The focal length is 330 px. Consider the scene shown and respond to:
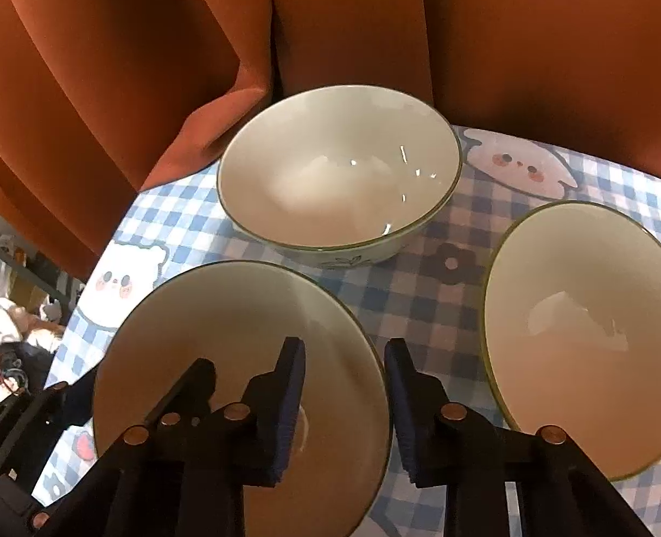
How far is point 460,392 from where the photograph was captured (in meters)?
0.158

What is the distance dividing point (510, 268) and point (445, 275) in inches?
2.83

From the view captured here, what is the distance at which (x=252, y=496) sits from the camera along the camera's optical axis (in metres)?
0.111

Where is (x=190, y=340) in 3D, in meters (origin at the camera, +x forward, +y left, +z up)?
(0.140, 0.064, -0.033)

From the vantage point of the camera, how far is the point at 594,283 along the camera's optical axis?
13.0 centimetres

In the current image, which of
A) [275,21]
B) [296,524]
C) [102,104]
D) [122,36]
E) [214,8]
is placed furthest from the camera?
[102,104]

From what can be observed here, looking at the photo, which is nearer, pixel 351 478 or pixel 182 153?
pixel 351 478

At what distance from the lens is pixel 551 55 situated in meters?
0.162

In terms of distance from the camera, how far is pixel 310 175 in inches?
8.25

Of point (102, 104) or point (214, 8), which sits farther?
point (102, 104)

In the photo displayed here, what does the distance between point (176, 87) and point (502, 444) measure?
0.395m

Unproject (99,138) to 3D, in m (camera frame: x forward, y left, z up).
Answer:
(0.276, 0.249, 0.137)

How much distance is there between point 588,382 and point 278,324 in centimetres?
15.2

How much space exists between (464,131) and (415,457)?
0.257 meters

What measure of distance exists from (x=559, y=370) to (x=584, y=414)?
2.7 centimetres

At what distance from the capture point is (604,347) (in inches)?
4.94

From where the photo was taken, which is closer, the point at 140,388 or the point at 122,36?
the point at 140,388

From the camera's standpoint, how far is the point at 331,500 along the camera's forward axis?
95 millimetres

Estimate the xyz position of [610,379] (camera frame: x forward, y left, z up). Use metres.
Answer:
(0.117, -0.140, -0.057)

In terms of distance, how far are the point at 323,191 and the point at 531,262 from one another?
0.434ft

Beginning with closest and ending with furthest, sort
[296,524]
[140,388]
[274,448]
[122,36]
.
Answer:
[274,448] → [296,524] → [140,388] → [122,36]

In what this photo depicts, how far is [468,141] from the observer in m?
0.243

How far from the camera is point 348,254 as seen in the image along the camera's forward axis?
137 millimetres
